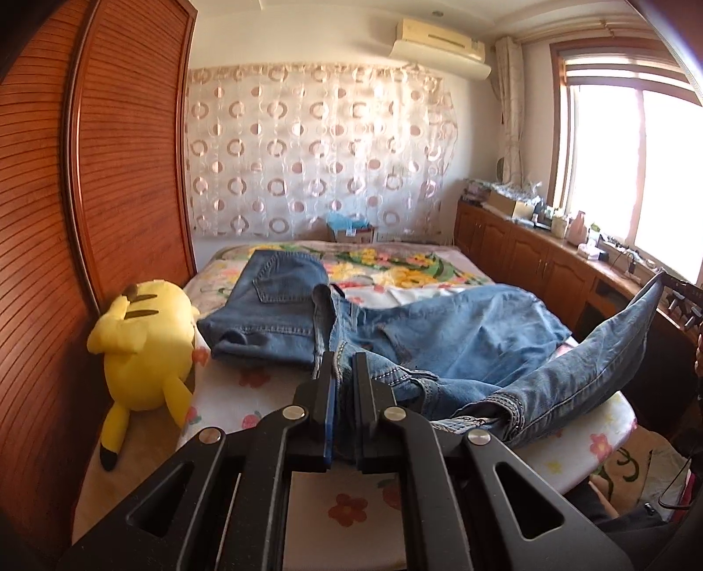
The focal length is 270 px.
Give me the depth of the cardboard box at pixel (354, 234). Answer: 2.016 m
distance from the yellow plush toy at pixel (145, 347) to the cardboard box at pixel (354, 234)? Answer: 1.755 m
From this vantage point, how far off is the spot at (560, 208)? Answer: 1.538 m
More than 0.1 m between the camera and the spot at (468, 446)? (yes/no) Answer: No
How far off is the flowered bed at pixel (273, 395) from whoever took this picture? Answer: 0.308 m
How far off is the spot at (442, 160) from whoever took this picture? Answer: 2.006 m
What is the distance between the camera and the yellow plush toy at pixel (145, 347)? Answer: 0.417 m
